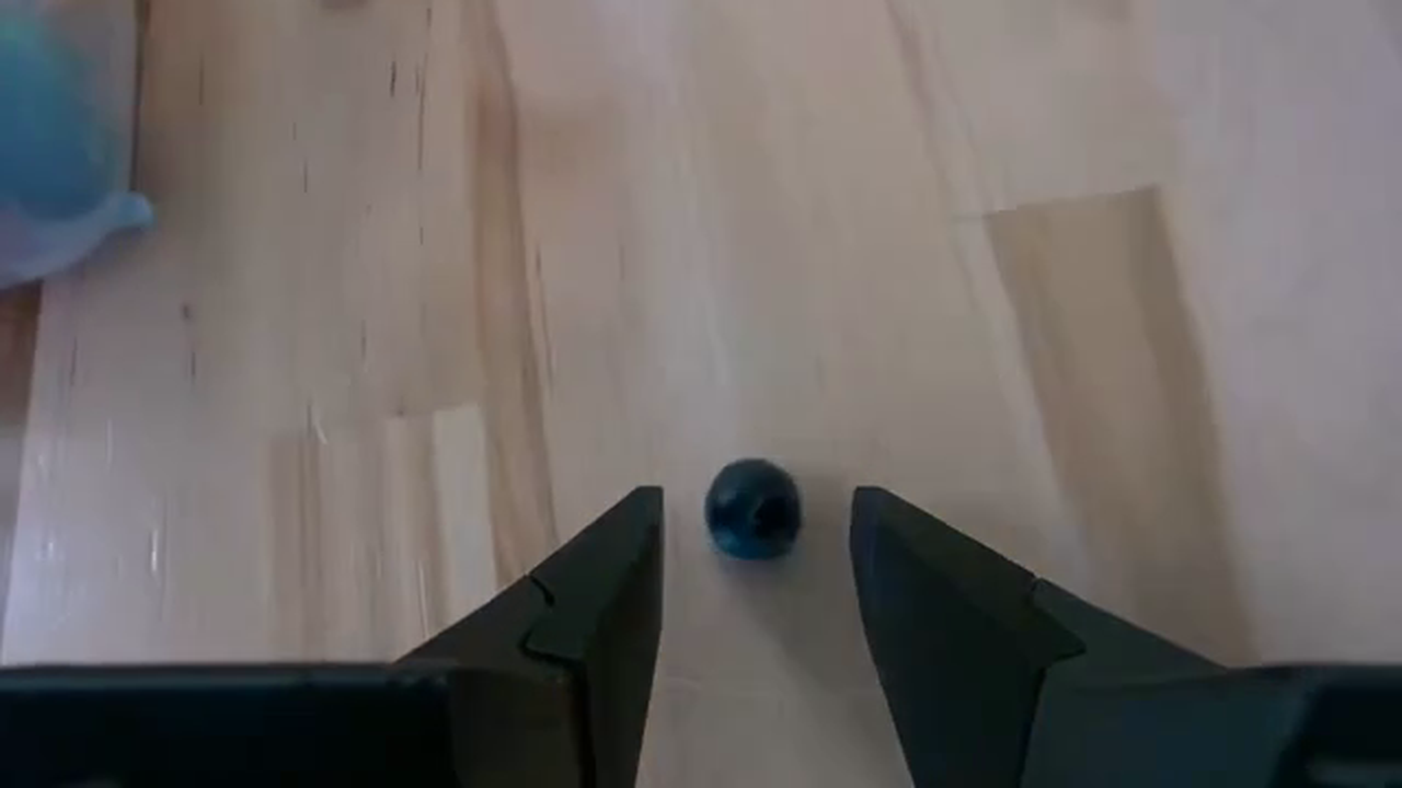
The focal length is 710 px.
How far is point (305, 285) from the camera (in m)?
0.136
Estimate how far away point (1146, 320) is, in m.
0.122
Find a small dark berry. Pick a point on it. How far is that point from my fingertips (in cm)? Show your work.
Where the fingertips would meet: pixel (772, 523), depth ~ 11.0 cm
Small dark berry: pixel (752, 508), depth ~ 10.6 cm
Forward = object depth - fingertip depth = 10.6 - 11.0 = -0.4 cm
Right of the fingertips ~ -0.3 cm
Down from the fingertips ~ -0.3 cm
Straight-line distance = sqrt(forward**2 + right**2 + down**2) = sqrt((-0.4)**2 + (-0.3)**2 + (-0.3)**2) = 0.6 cm
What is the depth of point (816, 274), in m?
0.128
